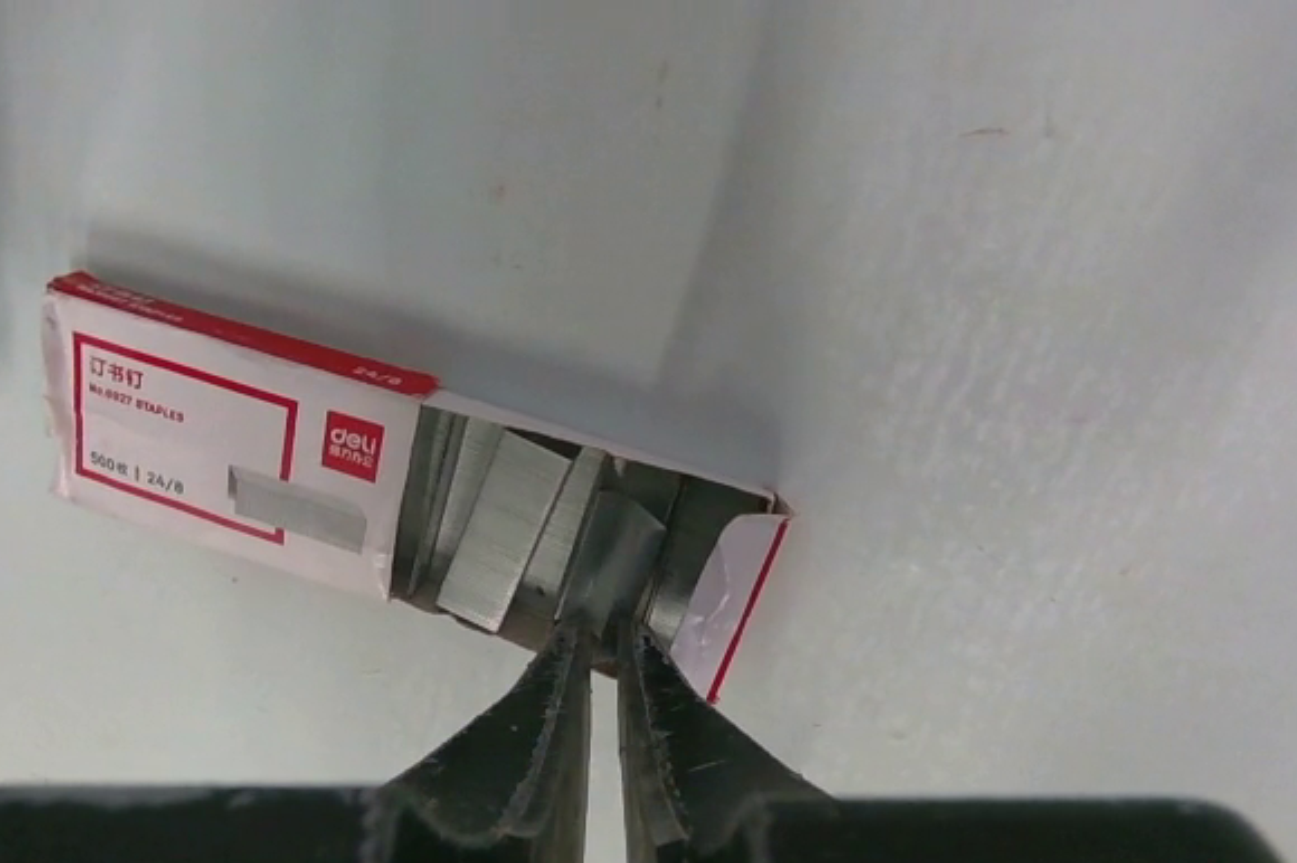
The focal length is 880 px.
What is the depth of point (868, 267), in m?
0.127
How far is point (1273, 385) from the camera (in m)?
0.122
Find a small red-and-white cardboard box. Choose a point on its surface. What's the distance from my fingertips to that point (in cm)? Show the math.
Where the fingertips would meet: at (602, 642), depth ≈ 14.9 cm
Small red-and-white cardboard box: at (188, 414), depth ≈ 15.0 cm
Forward = object depth - fingertip depth = 15.0 - 14.9 = 0.1 cm
Right of the fingertips ≈ -7.1 cm
Down from the fingertips ≈ -3.9 cm
Straight-line distance = √(forward² + right² + down²) = √(0.1² + (-7.1)² + (-3.9)²) = 8.1 cm
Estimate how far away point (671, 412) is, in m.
0.141
